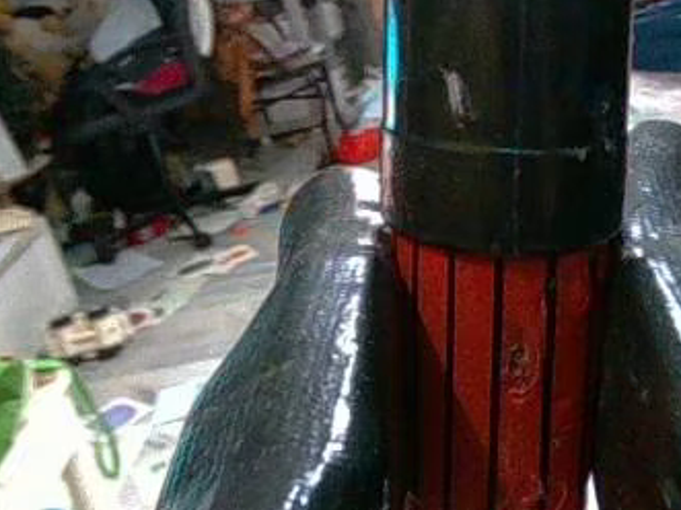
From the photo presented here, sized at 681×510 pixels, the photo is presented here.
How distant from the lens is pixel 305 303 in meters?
0.07

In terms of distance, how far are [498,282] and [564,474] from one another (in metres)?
0.02

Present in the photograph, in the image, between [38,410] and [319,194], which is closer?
[319,194]

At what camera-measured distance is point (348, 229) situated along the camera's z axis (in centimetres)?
7.9

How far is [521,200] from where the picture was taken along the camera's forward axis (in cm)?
6.9

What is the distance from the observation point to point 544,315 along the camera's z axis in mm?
72

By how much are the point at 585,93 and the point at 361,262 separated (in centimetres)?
2.5

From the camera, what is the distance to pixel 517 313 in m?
0.07

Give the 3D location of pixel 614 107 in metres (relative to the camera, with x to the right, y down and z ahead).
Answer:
(0.023, -0.013, 0.069)

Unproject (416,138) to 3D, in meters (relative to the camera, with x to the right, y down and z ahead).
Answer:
(0.007, -0.010, 0.071)

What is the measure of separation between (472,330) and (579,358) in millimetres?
10

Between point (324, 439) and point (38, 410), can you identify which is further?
point (38, 410)

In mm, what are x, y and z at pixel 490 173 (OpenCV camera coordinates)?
(13, -7, 69)

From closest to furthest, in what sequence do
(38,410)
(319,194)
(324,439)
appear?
(324,439) → (319,194) → (38,410)

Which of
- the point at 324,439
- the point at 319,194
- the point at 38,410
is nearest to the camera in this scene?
the point at 324,439

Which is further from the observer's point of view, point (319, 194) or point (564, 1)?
point (319, 194)

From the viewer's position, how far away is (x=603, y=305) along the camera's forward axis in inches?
2.91

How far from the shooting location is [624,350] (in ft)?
0.23

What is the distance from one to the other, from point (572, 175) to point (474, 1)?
0.02 metres

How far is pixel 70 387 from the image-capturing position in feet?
3.50

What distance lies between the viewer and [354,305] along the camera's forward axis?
7.0 cm
